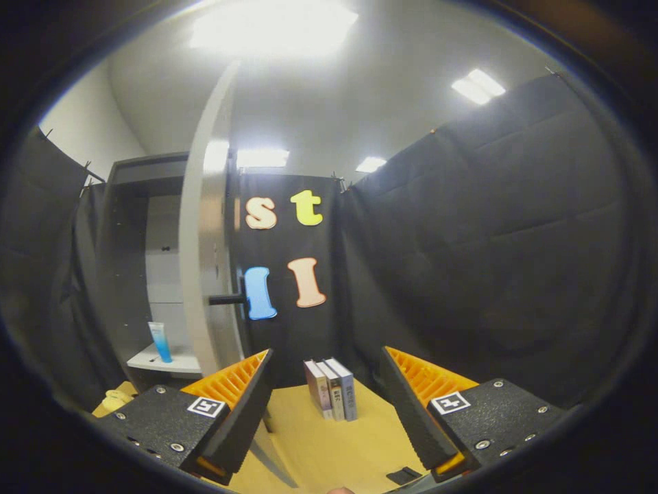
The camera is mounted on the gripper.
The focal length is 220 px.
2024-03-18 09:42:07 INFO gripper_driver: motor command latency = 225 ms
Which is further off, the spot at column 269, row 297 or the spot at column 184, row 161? spot at column 269, row 297
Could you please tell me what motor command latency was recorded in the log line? 225 ms
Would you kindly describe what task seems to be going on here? The gripper seems to be working around an open cabinet, perhaps to handle its door or something inside.
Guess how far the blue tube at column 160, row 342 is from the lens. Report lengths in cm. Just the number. 39.4
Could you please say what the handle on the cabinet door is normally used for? Opening and closing the door
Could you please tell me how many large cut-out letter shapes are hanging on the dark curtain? Four letter shapes
